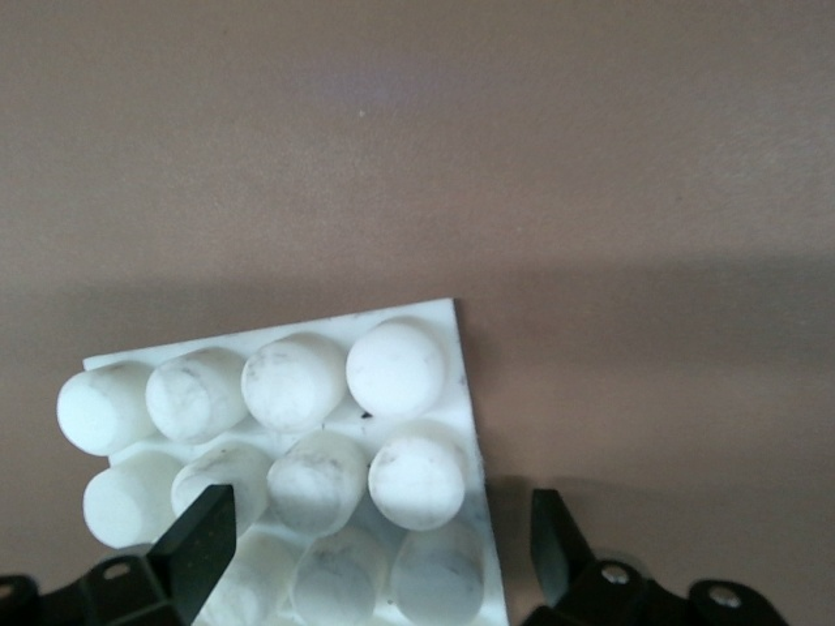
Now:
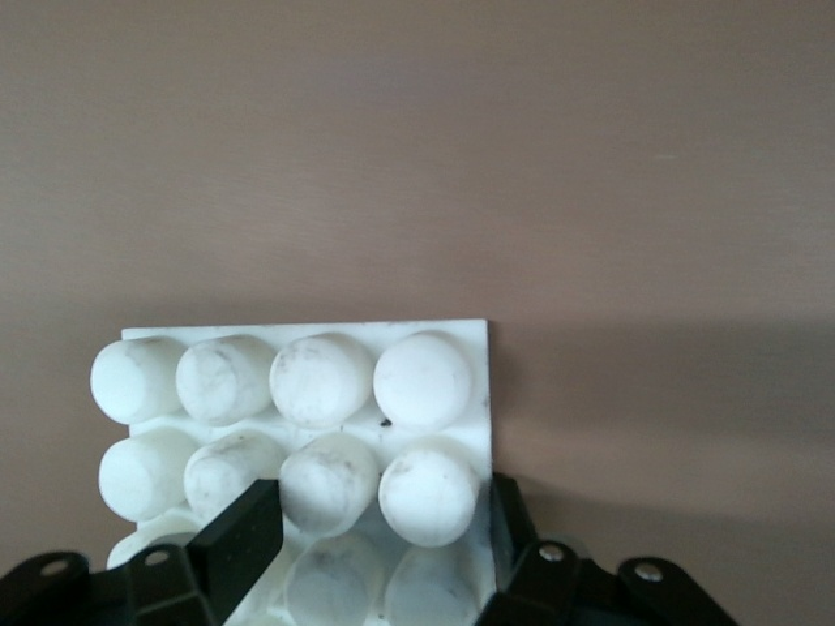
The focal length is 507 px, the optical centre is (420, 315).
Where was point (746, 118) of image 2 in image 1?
[406, 79]
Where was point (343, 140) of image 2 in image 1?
[69, 126]
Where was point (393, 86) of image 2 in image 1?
[104, 71]
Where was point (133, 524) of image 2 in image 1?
out of view
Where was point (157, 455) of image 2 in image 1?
moved
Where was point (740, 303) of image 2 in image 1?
[420, 252]
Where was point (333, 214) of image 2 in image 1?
[71, 199]
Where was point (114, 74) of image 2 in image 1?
out of view
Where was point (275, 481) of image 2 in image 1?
moved
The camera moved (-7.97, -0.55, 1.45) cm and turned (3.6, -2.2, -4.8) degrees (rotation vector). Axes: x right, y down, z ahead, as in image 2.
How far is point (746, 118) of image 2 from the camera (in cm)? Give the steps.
Same point in image 1: (406, 79)
Lens distortion: small
Without the rotation = (406, 79) rotated by (-3.6, 2.2, 4.8) degrees = (444, 117)
Disparity in x = 444 - 746 = -302 px
Pixels from centre = 444 - 420 = 24 px
Depth = (focal length · move right - pixels from centre · move ahead) / disparity = (507 · (-7.97) - 24 · 1.45) / (-302) = (-4040.79 - 34.8) / (-302) = -4075.59 / (-302) = 13.5 cm
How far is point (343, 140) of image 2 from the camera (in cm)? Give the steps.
Same point in image 1: (69, 126)
Lens distortion: small
Without the rotation = (69, 126) rotated by (-3.6, 2.2, 4.8) degrees = (119, 139)
Disparity in x = 119 - 343 = -224 px
Pixels from centre = 119 - 420 = -301 px
Depth = (focal length · move right - pixels from centre · move ahead) / disparity = (507 · (-7.97) - (-301) · 1.45) / (-224) = (-4040.79 - (-436.45)) / (-224) = -3604.34 / (-224) = 16.1 cm
